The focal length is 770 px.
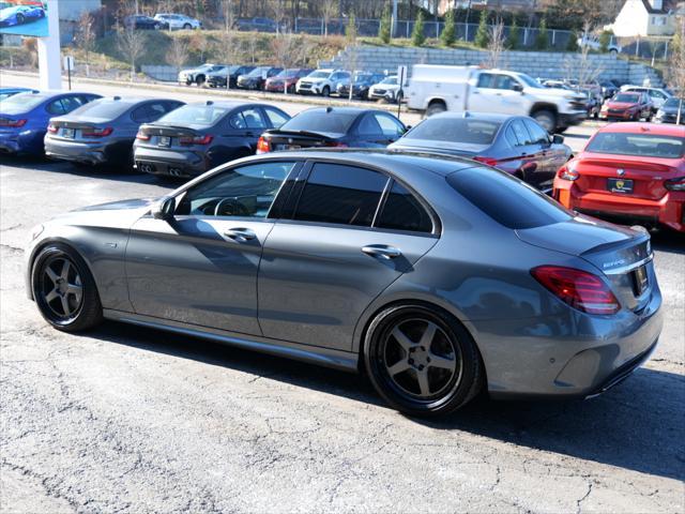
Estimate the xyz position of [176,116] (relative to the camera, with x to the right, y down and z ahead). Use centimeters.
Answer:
(-307, -259, 1427)

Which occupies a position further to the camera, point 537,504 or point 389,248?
point 389,248

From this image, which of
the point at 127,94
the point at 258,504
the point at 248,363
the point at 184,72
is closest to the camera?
the point at 258,504

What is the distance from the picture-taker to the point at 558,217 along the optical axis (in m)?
4.94

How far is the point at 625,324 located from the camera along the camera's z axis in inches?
169

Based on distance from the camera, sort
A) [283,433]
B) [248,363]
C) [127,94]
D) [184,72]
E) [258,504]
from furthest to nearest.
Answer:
1. [184,72]
2. [127,94]
3. [248,363]
4. [283,433]
5. [258,504]

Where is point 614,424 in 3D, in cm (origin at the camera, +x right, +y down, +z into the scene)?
(162, 100, 461)

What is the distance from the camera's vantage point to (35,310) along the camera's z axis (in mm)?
6555

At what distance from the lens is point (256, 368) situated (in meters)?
5.36

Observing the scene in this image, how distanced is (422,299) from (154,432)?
1.67 meters

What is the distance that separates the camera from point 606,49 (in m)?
71.6

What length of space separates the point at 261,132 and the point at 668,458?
11.2 m

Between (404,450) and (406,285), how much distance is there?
0.92 m

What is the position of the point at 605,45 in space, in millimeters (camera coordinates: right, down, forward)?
(24225, -19489, 71375)

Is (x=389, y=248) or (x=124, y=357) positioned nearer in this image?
(x=389, y=248)

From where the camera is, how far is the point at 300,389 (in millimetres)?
5008

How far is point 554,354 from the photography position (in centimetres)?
414

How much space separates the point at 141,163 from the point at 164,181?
1.16m

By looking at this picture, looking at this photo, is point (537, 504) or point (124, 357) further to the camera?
point (124, 357)

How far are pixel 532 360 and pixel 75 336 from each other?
3479mm

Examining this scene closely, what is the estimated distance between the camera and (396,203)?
4.75 m

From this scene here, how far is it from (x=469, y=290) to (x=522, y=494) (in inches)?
43.9

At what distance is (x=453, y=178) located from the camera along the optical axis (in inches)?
190
